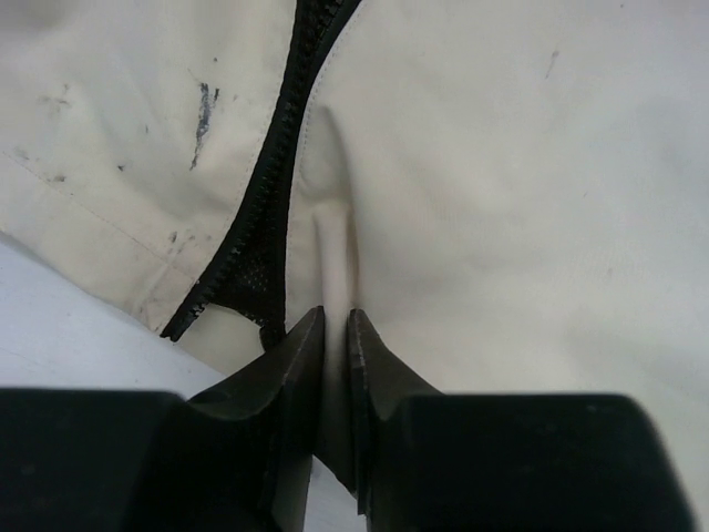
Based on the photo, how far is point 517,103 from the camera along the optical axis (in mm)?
137

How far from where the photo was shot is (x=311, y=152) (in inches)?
5.57

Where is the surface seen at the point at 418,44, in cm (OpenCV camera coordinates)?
(2.0, -7.1, 13.5)

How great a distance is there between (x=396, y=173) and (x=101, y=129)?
100mm

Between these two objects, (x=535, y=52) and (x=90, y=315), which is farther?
(x=90, y=315)

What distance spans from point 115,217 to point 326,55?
8.8 cm

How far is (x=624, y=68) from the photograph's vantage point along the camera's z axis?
0.450 ft

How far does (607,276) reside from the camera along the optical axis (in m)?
0.148

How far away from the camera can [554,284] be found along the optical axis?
0.488 ft

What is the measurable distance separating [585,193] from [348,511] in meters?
0.153

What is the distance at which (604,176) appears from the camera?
0.143 metres

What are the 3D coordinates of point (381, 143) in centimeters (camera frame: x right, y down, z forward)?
(0.9, -4.1, 13.8)

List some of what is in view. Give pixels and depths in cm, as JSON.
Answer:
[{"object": "zipper", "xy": [266, 188], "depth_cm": 14.3}]

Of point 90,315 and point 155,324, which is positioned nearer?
point 155,324

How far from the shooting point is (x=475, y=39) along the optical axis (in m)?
0.134

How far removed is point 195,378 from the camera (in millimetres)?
181

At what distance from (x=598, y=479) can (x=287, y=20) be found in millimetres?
143
